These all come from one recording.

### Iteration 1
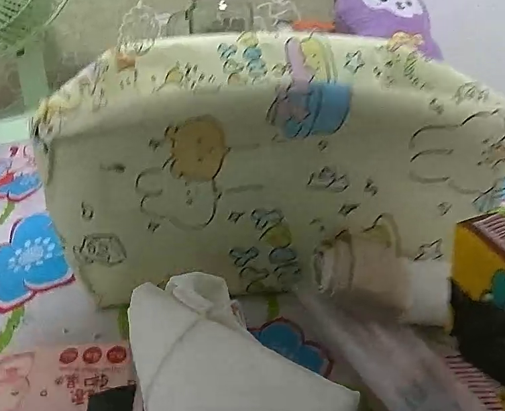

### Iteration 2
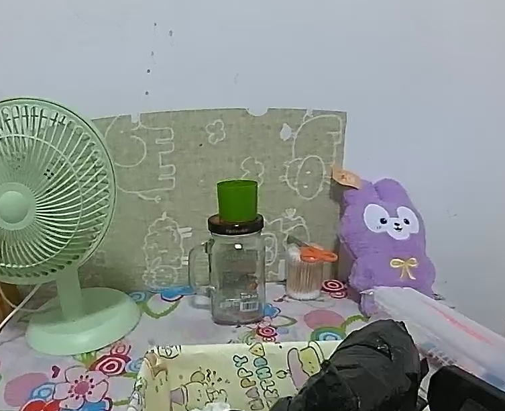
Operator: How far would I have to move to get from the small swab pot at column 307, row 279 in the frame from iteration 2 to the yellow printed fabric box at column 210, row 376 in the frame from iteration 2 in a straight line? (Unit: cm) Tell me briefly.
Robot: 31.9 cm or so.
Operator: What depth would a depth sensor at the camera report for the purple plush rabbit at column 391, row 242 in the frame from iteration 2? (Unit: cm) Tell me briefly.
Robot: Approximately 57.0 cm.
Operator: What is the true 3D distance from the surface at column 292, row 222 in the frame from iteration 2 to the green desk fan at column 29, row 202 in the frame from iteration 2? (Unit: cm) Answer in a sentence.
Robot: They're about 41.4 cm apart.
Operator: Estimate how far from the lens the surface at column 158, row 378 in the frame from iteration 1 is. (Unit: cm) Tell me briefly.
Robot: Somewhere near 9.2 cm.
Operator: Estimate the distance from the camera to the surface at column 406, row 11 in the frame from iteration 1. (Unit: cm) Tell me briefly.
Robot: Maybe 50.0 cm.
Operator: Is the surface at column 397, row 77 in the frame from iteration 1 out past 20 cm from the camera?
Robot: yes
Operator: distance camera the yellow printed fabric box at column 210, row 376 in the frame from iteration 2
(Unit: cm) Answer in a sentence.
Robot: It's 31.2 cm away.
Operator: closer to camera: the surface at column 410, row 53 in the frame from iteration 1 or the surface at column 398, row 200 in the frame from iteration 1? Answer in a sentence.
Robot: I'd say the surface at column 398, row 200 in the frame from iteration 1.
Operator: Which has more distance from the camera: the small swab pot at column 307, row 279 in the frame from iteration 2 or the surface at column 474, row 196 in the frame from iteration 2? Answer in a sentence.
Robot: The surface at column 474, row 196 in the frame from iteration 2 is further.
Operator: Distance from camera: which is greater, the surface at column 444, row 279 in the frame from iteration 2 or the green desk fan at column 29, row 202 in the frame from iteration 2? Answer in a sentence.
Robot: The surface at column 444, row 279 in the frame from iteration 2 sits farther back.
